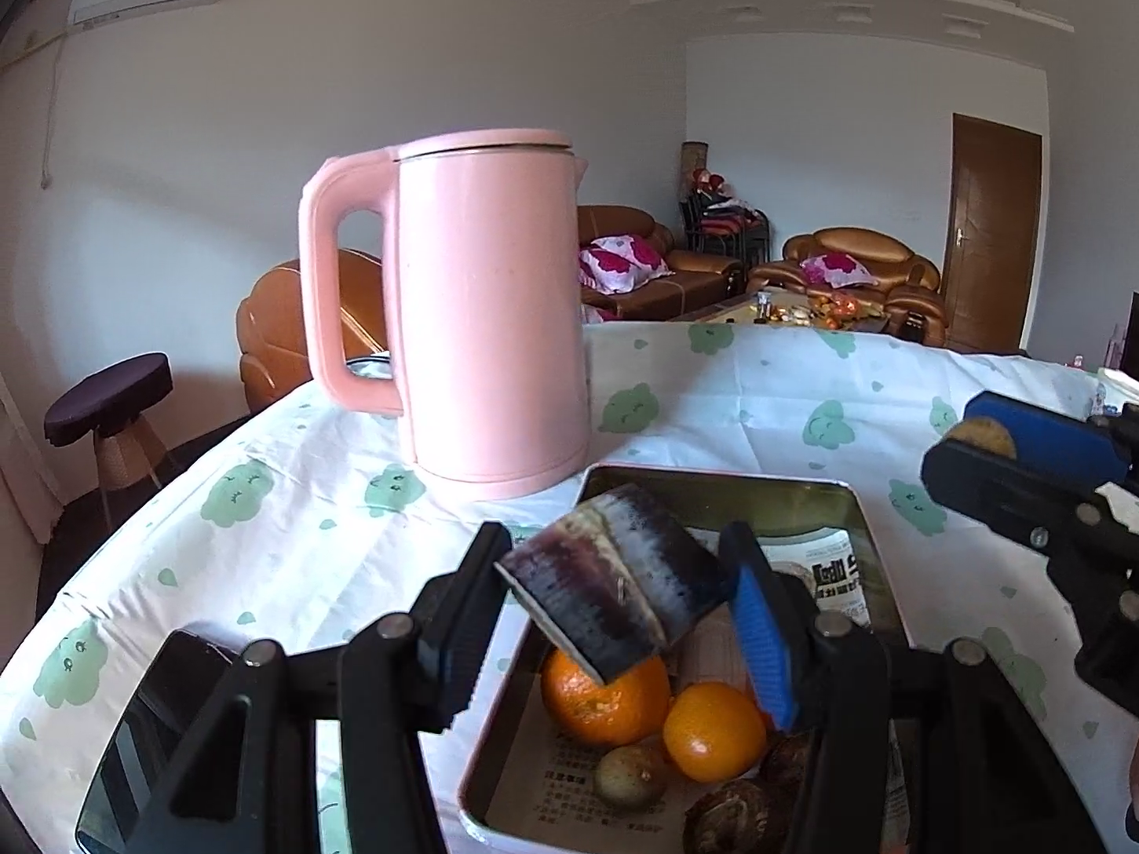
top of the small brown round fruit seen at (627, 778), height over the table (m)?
0.025 metres
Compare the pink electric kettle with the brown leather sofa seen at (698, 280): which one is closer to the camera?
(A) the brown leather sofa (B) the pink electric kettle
(B) the pink electric kettle
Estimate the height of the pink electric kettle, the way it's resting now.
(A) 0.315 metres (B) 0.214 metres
(B) 0.214 metres
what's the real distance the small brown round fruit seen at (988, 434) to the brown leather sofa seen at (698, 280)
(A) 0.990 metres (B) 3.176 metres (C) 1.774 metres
(B) 3.176 metres
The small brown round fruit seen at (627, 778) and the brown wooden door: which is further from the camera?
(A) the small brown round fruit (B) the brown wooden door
(B) the brown wooden door
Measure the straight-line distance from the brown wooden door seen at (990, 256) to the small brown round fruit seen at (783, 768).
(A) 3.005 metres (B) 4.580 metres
(B) 4.580 metres
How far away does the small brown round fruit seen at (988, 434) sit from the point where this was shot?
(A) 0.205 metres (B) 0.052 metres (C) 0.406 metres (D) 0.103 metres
(D) 0.103 metres
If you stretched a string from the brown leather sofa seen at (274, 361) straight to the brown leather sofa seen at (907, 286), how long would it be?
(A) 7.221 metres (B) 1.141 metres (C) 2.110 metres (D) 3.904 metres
(D) 3.904 metres
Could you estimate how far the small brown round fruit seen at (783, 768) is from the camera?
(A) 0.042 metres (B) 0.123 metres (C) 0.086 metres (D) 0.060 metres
(B) 0.123 metres
